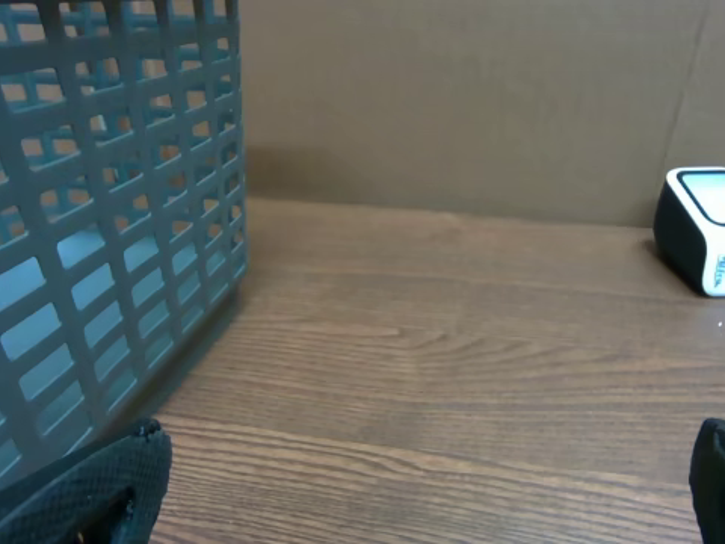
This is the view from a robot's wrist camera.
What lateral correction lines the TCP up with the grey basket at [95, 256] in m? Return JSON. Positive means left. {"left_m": 0.159}
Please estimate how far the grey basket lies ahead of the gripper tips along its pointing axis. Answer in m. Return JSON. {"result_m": 0.143}
